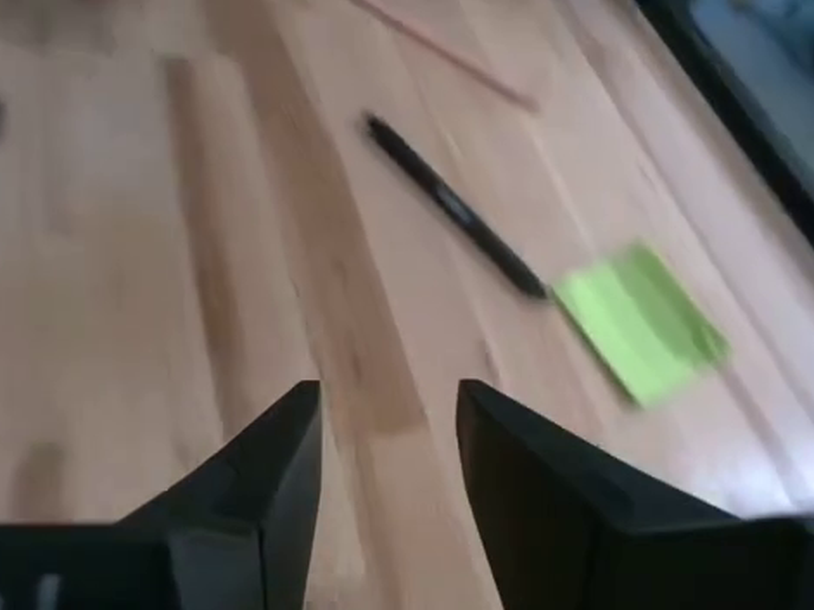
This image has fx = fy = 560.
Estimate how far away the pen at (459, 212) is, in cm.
30.7
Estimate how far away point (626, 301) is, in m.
0.306
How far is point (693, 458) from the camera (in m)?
0.270
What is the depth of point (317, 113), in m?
0.312
